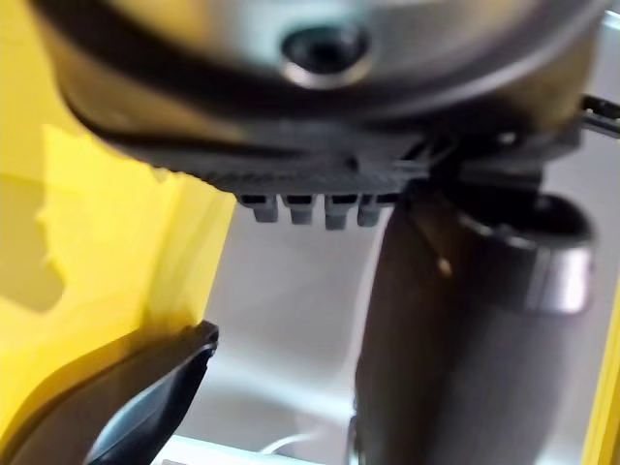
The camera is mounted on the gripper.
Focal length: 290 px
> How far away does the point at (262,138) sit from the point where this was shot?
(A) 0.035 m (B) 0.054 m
(B)
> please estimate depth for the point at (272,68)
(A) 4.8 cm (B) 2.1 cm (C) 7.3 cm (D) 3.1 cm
(A)
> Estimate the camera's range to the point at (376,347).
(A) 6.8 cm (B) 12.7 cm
(A)
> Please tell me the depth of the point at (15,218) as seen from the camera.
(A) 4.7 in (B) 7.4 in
(A)
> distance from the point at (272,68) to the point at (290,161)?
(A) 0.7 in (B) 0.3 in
(A)
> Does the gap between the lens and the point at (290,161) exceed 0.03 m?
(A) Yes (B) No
(A)
